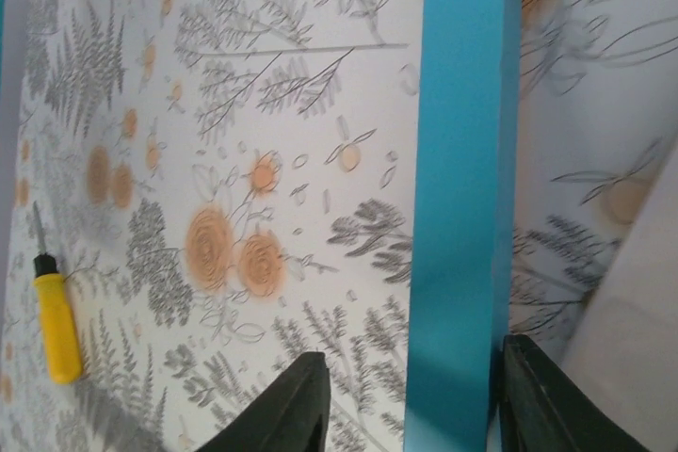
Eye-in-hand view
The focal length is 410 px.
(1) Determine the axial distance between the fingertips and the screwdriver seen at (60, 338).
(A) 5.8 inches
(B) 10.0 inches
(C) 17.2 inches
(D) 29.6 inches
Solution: A
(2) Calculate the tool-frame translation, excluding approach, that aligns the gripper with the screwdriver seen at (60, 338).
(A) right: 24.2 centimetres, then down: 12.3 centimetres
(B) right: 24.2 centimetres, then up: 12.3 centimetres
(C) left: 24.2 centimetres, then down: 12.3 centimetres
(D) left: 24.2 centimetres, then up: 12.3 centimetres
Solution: C
